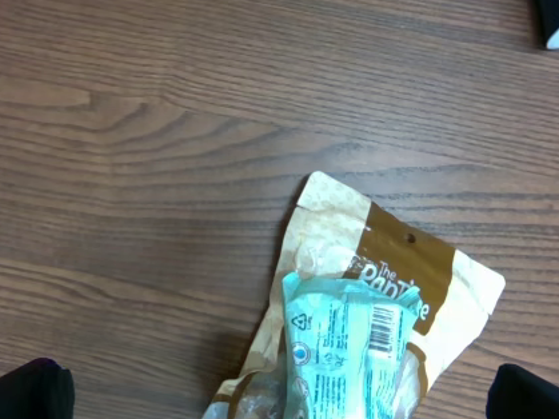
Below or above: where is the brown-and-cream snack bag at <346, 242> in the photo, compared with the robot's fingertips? above
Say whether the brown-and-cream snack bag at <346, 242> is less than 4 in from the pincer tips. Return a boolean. false
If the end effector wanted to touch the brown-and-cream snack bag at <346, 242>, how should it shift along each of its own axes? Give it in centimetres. right: 4.5 cm / down: 4.8 cm / forward: 16.2 cm
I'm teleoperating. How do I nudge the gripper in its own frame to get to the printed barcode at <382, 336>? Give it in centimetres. right: 6.2 cm / down: 8.6 cm / forward: 12.0 cm
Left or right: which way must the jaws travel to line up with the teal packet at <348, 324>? right
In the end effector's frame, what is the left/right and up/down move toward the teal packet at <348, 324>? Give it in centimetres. right: 4.3 cm / down: 8.2 cm
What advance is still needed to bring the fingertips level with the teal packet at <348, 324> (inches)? 4.9 in
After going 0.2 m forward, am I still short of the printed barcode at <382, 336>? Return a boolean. false
